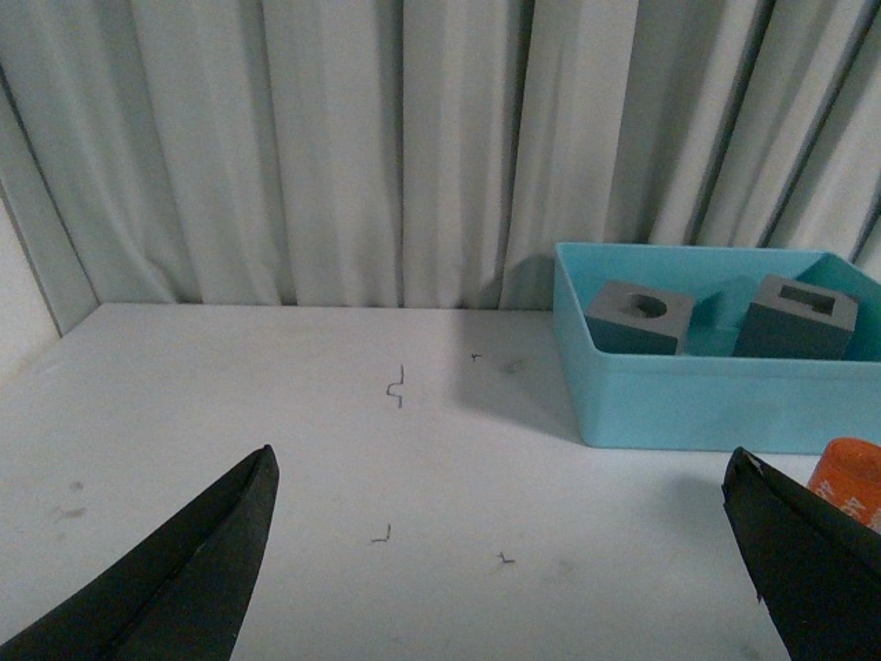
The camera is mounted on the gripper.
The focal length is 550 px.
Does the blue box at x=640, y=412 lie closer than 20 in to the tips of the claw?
Yep
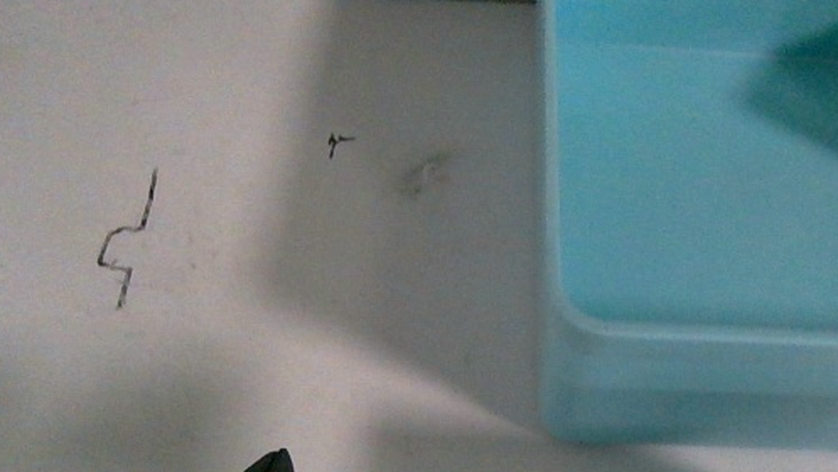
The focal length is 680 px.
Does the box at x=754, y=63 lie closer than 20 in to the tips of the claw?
Yep
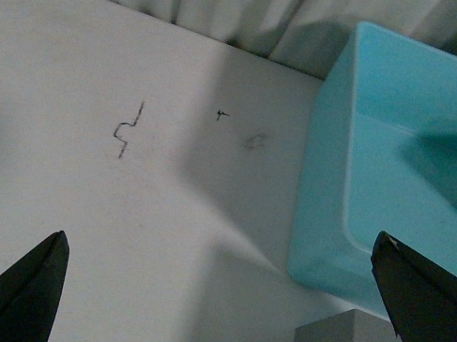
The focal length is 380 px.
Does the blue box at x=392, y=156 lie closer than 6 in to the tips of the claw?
Nope
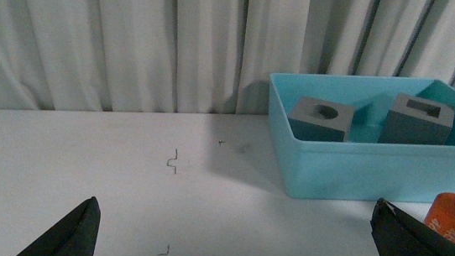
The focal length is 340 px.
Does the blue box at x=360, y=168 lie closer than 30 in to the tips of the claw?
Yep
